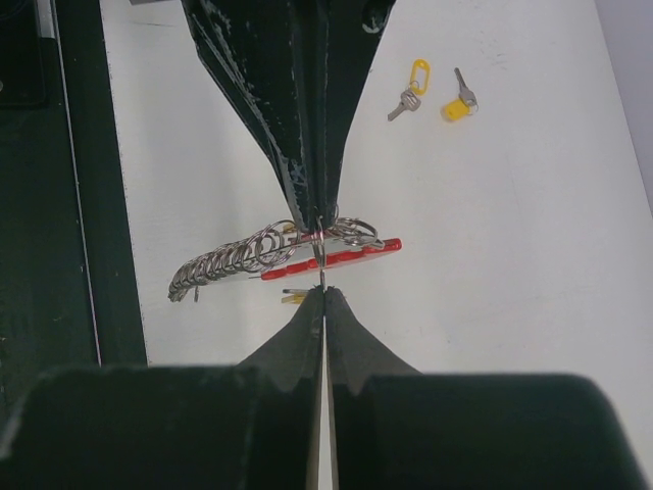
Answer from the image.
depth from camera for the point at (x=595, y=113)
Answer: about 571 mm
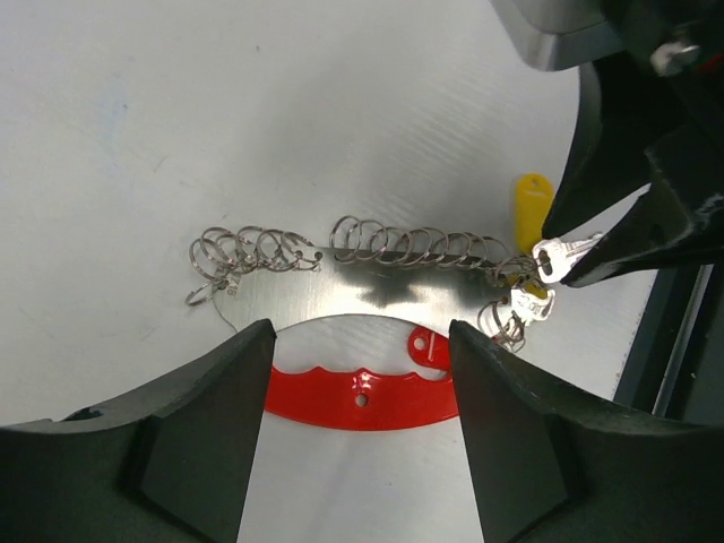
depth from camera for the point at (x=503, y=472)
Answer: about 93 mm
